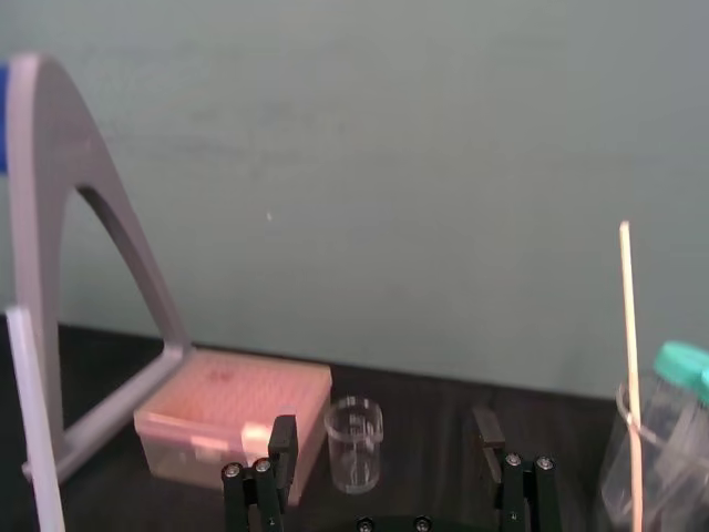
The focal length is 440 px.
**How far is the rod @ x=28, y=427 from where the picture was taken (cm)?**
15.7 cm

**At what distance from the camera does pixel x=75, y=433 appear (cm)?**
32.2 cm

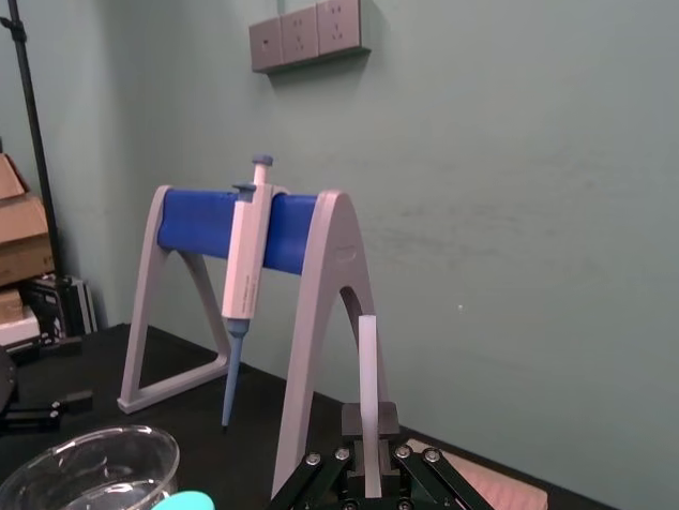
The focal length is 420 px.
**How far is pixel x=331, y=335 from where the picture was taken (cm)?**
87.3 cm

**At what distance from the camera does pixel x=103, y=213 appear (cm)?**
142.4 cm

